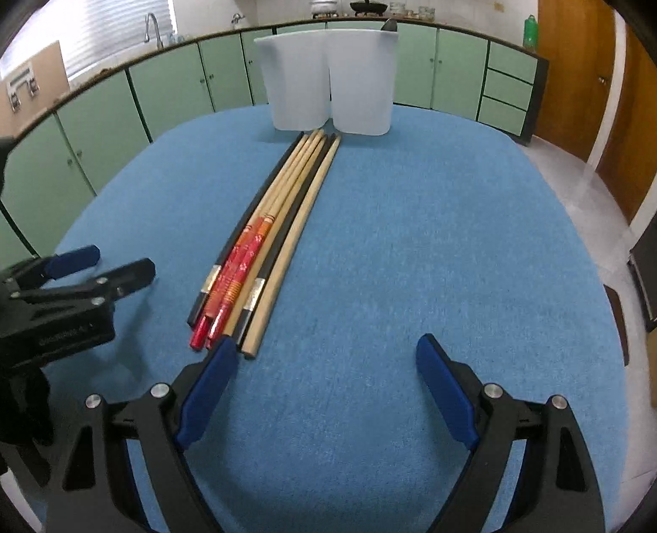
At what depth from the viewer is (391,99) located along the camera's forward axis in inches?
9.05

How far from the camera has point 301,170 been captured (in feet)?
0.678

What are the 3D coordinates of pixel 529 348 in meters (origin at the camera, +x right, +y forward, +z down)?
(0.111, 0.107, 0.045)

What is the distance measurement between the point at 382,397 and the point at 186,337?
0.105 m

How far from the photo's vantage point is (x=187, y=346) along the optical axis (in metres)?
0.120

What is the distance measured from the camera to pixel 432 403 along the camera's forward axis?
98 millimetres

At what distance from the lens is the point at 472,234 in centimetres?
16.0

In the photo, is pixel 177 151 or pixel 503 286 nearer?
pixel 503 286

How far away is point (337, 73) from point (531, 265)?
24.4 cm

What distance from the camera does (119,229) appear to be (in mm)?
189

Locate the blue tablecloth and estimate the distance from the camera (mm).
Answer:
(410, 256), 150 mm

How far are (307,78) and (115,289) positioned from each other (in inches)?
10.04

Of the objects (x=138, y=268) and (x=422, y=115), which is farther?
(x=422, y=115)

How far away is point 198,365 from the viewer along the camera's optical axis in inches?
3.23

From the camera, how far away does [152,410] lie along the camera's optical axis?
54 millimetres

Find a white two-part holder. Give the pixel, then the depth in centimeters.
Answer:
(330, 77), 22.0 centimeters

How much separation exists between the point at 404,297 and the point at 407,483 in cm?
9.3

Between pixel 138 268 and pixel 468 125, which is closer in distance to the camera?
pixel 138 268

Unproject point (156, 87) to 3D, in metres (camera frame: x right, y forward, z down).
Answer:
(-0.921, 0.923, -0.971)
